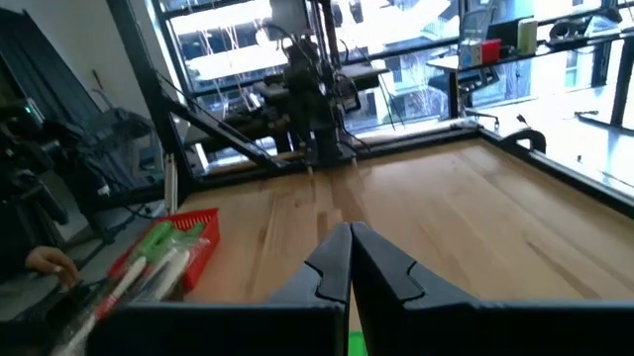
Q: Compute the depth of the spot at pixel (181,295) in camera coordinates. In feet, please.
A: Close to 1.4 ft.
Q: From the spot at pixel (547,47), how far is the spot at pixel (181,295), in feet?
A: Roughly 9.0 ft in a straight line.
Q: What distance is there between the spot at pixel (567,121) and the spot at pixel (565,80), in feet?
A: Somewhere around 2.0 ft.
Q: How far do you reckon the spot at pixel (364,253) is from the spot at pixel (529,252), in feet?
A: About 1.3 ft apart.
